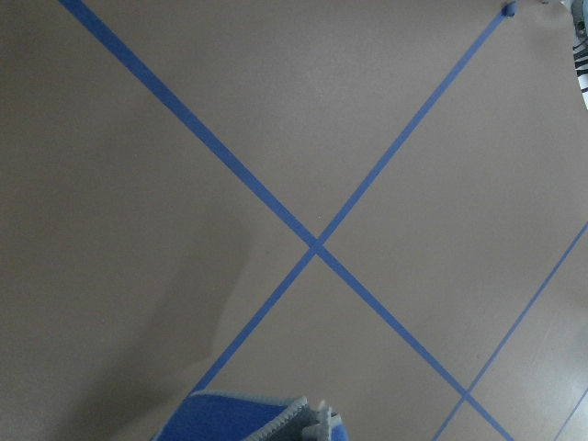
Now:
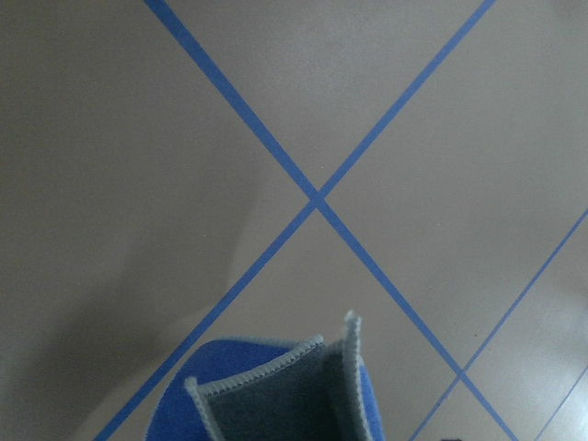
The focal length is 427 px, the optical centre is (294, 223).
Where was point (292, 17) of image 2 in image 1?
[285, 89]
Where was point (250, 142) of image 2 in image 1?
[251, 202]
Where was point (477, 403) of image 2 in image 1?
[483, 422]
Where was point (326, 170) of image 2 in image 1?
[323, 219]
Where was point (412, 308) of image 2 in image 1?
[414, 337]
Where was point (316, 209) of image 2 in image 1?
[316, 255]
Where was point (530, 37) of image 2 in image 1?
[513, 77]
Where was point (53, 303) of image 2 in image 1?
[79, 361]
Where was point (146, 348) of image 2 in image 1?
[163, 394]
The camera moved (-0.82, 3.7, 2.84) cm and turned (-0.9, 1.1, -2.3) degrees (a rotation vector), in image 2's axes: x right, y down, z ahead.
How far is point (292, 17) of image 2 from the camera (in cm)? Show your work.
Match in image 1: (285, 89)
Lens distortion: small
Without the rotation = (285, 89) rotated by (0.9, -1.1, 2.3) degrees = (282, 81)
Shift in y = 81 - 17 = 64 px
Pixels from centre = 81 - 223 = -142 px
Depth = (focal length × move down - pixels from centre × move ahead) / shift = (427 × 3.7 - (-142) × 2.84) / 64 = (1579.9 - (-403.28)) / 64 = 1983.18 / 64 = 31.0 cm
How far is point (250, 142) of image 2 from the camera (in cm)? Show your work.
Match in image 1: (251, 202)
Lens distortion: small
Without the rotation = (251, 202) rotated by (0.9, -1.1, 2.3) degrees = (244, 193)
Shift in y = 193 - 142 = 51 px
Pixels from centre = 193 - 223 = -30 px
Depth = (focal length × move down - pixels from centre × move ahead) / shift = (427 × 3.7 - (-30) × 2.84) / 51 = (1579.9 - (-85.2)) / 51 = 1665.1 / 51 = 32.6 cm
